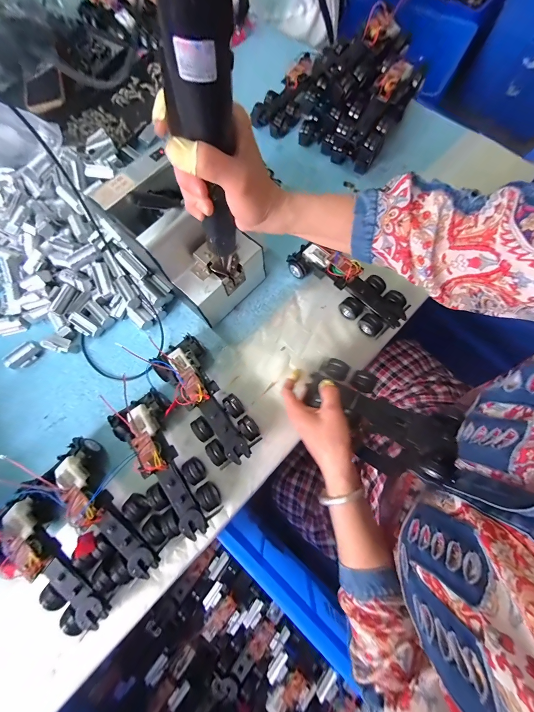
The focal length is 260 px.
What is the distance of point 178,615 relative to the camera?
1.537 ft

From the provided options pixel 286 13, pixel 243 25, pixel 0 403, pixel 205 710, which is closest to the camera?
pixel 0 403

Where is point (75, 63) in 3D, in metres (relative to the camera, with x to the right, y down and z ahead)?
(-0.441, -0.672, 0.603)

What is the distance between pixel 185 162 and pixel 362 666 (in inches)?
18.61

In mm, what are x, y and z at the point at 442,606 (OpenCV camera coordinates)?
(132, 189, 197)

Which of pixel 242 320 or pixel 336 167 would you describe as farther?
pixel 336 167

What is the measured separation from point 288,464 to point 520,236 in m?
0.467

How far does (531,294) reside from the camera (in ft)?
0.746

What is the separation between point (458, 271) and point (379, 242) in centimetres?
8.7

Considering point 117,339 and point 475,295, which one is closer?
point 475,295

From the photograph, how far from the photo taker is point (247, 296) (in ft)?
1.422

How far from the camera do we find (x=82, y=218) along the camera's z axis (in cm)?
42.9

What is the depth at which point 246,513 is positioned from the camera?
0.519 meters

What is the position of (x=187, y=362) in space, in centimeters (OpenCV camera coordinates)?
(-11.4, 1.0, 37.7)

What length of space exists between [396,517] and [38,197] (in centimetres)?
73.0

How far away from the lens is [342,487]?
285 millimetres

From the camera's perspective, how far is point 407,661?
0.766 ft

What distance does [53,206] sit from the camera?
46.0 cm

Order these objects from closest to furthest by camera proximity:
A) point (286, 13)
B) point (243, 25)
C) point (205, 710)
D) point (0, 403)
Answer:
point (0, 403) → point (205, 710) → point (243, 25) → point (286, 13)

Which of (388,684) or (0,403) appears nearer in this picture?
(388,684)

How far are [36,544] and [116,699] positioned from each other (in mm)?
401

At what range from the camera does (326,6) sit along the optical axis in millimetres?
683

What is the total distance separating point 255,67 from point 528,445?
0.847 m
